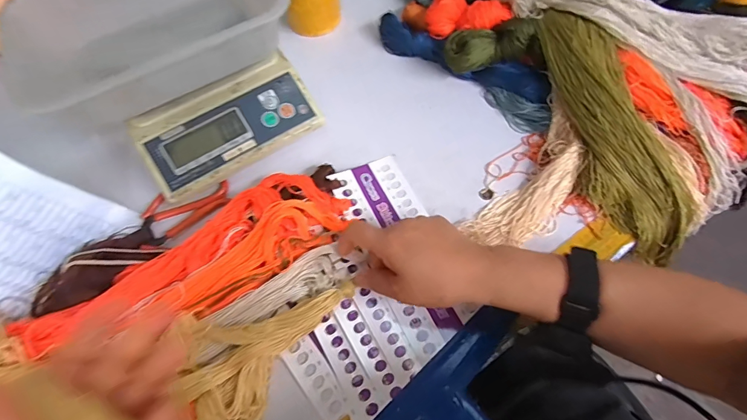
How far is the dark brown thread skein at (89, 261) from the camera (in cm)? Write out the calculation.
Opposite edges: (29, 313), (153, 230)
Physical size ≈ 15.4 cm
Size in the image = √((153 - 29)² + (313 - 230)²) = 149 px
Focal length ≈ 390 px
Distance from the camera = focal length · physical size / size in the image = 390 · 15.4 / 149 = 40.3 cm
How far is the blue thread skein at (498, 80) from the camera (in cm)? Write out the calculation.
Opposite edges: (378, 26), (549, 111)
Physical size ≈ 26.1 cm
Size in the image = √((549 - 378)² + (111 - 26)²) = 191 px
Distance from the camera = focal length · physical size / size in the image = 390 · 26.1 / 191 = 53.3 cm
